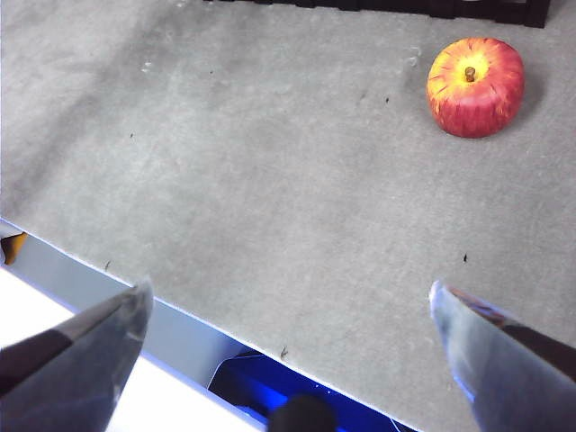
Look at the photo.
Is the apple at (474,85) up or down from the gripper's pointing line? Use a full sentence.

To aim directly at the apple at (474,85), the end effector must shift, in its own frame, up.

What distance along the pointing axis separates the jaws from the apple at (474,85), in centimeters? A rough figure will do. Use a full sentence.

The approach depth from the fingertips to the apple at (474,85) is about 19 cm.

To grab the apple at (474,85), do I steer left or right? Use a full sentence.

Horizontally, the apple at (474,85) is offset from the gripper to the right.

